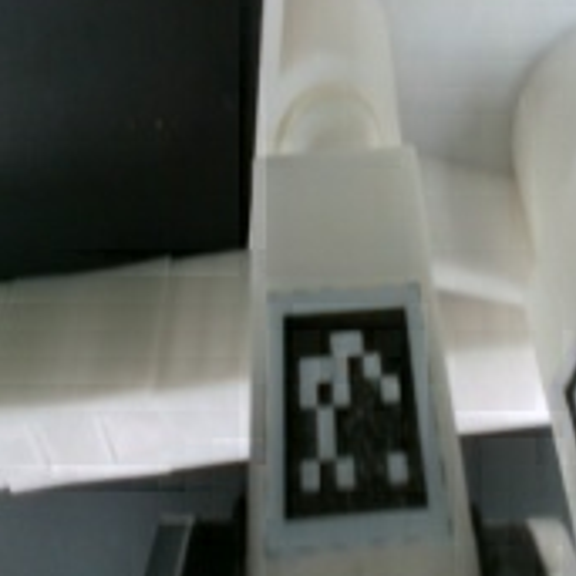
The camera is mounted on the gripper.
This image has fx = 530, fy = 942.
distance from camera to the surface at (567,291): 11.9 centimeters
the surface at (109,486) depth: 22.6 centimeters
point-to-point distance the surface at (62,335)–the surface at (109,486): 7.2 centimeters
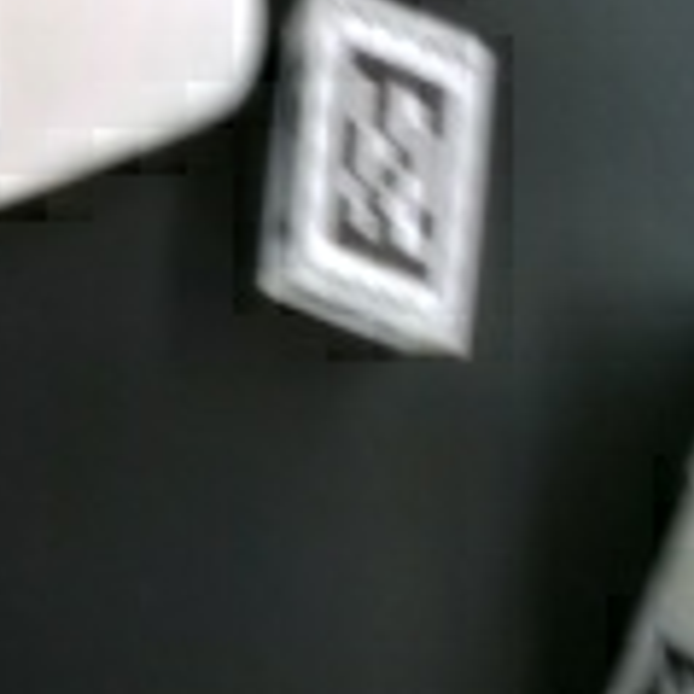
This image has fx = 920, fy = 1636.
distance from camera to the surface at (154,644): 18.1 centimeters
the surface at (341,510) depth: 19.1 centimeters
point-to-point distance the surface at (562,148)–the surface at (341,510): 6.5 centimeters
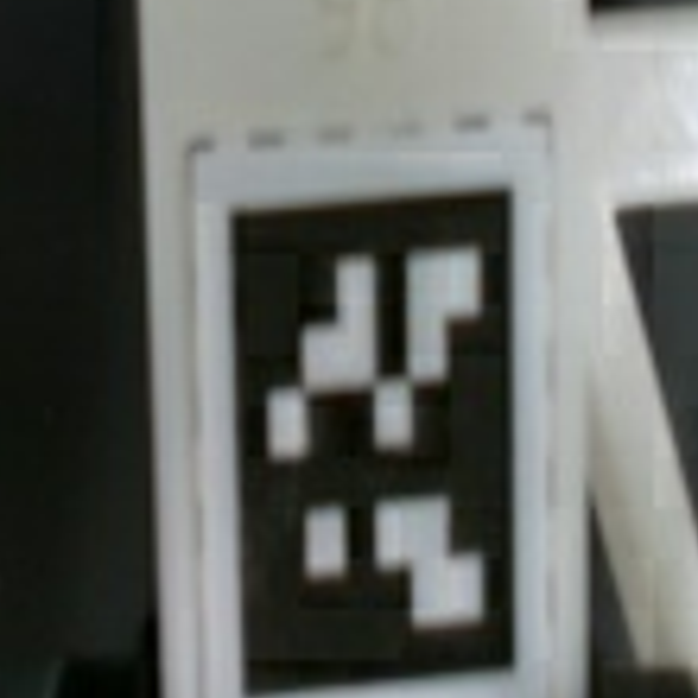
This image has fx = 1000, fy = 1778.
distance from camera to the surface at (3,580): 17.0 centimeters
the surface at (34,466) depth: 16.7 centimeters
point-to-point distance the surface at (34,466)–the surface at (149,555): 2.1 centimeters
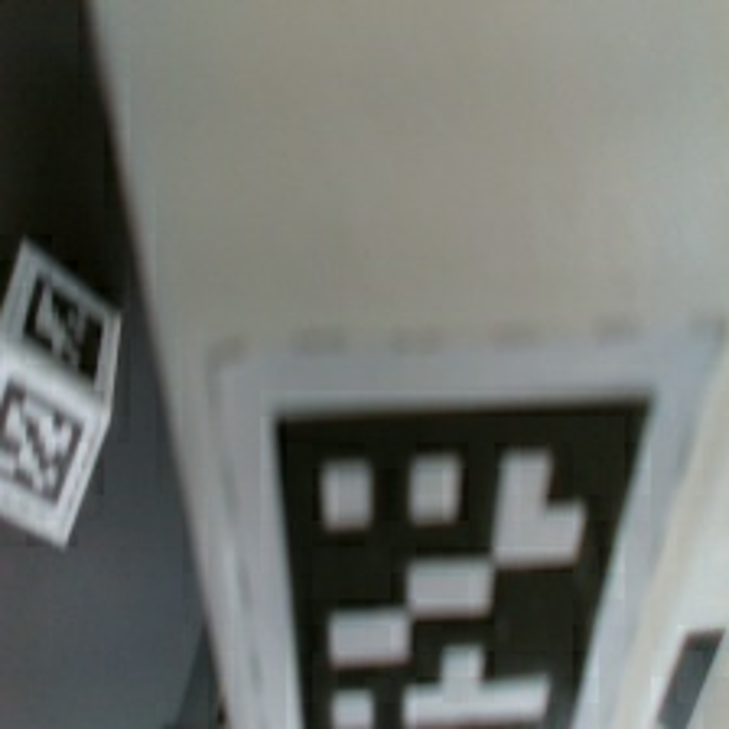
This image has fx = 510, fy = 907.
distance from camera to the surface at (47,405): 14.5 centimeters
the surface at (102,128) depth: 15.4 centimeters
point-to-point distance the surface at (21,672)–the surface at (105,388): 10.8 centimeters
